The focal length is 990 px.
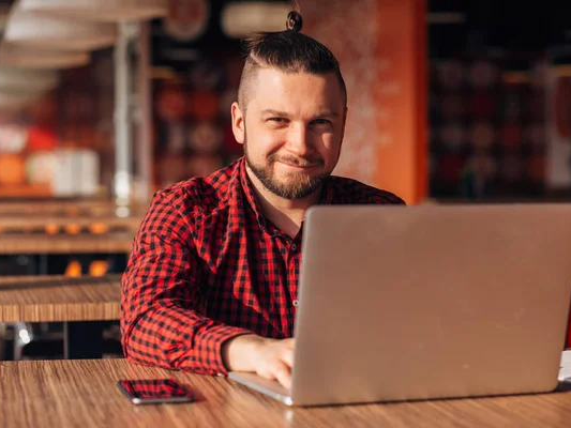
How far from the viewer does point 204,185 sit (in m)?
2.24

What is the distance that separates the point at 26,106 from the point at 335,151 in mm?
19338

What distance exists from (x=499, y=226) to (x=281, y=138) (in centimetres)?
68

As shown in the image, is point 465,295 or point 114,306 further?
point 114,306

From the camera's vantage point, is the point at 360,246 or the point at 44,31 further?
the point at 44,31

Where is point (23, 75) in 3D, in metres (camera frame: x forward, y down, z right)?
(15.27, -2.13, -4.04)

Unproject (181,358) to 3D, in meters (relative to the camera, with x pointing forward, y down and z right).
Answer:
(1.81, 0.27, -0.19)

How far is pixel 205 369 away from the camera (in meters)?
1.76

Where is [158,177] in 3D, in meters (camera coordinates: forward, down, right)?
(16.90, -0.63, -2.17)

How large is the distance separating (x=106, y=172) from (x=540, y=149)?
9142mm

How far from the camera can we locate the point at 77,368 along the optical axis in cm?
182

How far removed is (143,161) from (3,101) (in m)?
3.35

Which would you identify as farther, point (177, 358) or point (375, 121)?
point (375, 121)

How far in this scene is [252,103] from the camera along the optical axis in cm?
207

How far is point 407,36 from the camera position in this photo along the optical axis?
28.0 ft

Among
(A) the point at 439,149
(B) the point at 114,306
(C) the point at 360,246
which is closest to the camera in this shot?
(C) the point at 360,246

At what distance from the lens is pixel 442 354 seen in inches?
58.2

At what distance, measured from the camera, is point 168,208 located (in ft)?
6.93

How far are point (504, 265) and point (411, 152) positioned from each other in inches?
283

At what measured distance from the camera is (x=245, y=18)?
1145 cm

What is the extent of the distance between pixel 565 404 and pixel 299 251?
75cm

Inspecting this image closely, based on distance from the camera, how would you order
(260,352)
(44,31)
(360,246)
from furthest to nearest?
(44,31) → (260,352) → (360,246)

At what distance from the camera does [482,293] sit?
1.46 m
